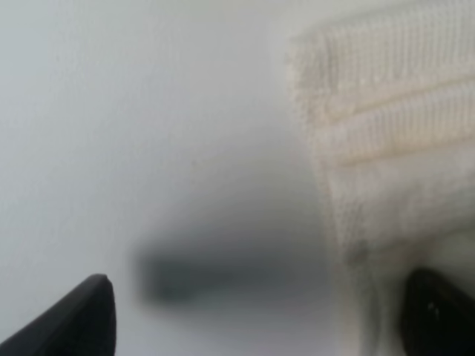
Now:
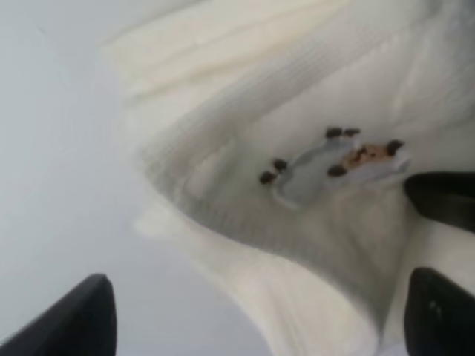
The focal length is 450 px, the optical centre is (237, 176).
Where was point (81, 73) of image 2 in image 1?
out of view
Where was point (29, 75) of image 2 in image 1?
out of view
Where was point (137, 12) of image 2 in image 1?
out of view
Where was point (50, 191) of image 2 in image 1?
[48, 142]
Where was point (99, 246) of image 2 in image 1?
[115, 258]
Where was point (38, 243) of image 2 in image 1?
[11, 228]
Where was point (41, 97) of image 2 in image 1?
out of view
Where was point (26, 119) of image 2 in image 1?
out of view
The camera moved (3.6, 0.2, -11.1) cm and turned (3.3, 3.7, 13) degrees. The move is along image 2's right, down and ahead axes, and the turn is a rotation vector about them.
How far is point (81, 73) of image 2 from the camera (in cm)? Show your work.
Match in image 1: out of view, so can't triangulate
Estimated depth ≈ 20.6 cm
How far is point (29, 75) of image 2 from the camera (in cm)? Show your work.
Match in image 1: out of view, so can't triangulate
Estimated depth ≈ 20.5 cm
